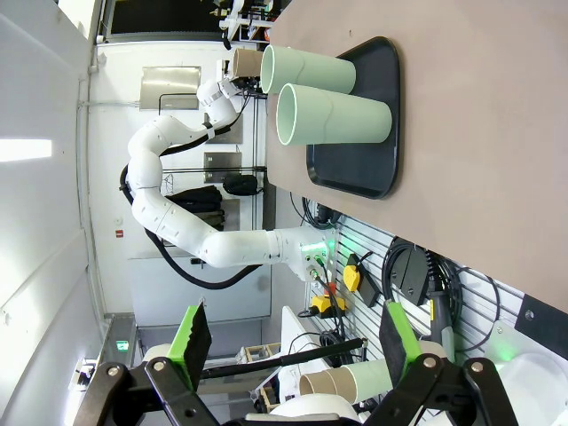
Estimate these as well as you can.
> Distance from camera: which is greater, the small wall sign at pixel (x=118, y=234) or the surface at (x=9, y=193)?
A) the surface at (x=9, y=193)
B) the small wall sign at pixel (x=118, y=234)
B)
> Estimate the true distance between the surface at (x=9, y=193) and the small wall sign at pixel (x=118, y=234).
A) 2.26 metres
B) 3.95 metres
C) 6.88 metres
A)
> I need the depth offset of the surface at (x=216, y=384) relative to the surface at (x=462, y=166), please.
A) 2.04 metres
B) 2.86 metres
B)
> Distance of the surface at (x=508, y=232) from the lens?
A) 0.28 metres
B) 0.18 metres
A)
> How far does the camera sit from the surface at (x=302, y=228)?
A) 1.53 metres
B) 1.02 metres
B)
